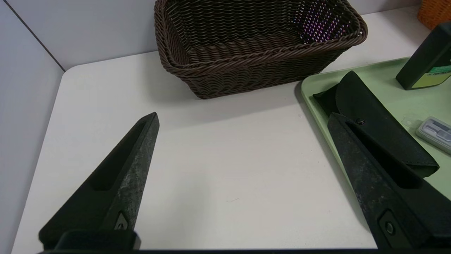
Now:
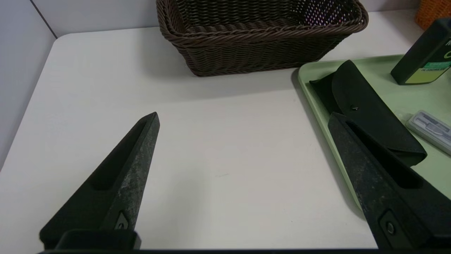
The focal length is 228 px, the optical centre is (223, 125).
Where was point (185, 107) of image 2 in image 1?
[191, 132]
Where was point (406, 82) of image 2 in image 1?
[412, 87]
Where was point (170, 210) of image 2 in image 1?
[185, 239]
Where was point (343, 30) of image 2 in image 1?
[342, 45]
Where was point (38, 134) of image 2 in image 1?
[54, 171]
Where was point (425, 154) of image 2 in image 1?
[438, 167]
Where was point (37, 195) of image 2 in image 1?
hidden
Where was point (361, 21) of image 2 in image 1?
[360, 33]
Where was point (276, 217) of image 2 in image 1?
[289, 240]
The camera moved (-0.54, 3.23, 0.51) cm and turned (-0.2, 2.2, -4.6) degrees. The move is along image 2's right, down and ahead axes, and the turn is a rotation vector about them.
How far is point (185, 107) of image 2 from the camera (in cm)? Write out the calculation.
Same point in image 1: (191, 132)
Lens distortion: small
Without the rotation = (191, 132) rotated by (0.2, -2.2, 4.6) degrees = (182, 128)
Shift in y = 128 - 107 = 21 px
Pixels from centre = 128 - 125 = 3 px
Depth = (focal length × move down - pixels from centre × move ahead) / shift = (228 × 3.23 - 3 × 0.51) / 21 = (736.44 - 1.53) / 21 = 734.91 / 21 = 35.0 cm
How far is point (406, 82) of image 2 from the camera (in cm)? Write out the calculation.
Same point in image 1: (412, 87)
Lens distortion: small
Without the rotation = (412, 87) rotated by (0.2, -2.2, 4.6) degrees = (400, 102)
Shift in y = 102 - 82 = 20 px
Pixels from centre = 102 - 125 = -23 px
Depth = (focal length × move down - pixels from centre × move ahead) / shift = (228 × 3.23 - (-23) × 0.51) / 20 = (736.44 - (-11.73)) / 20 = 748.17 / 20 = 37.4 cm
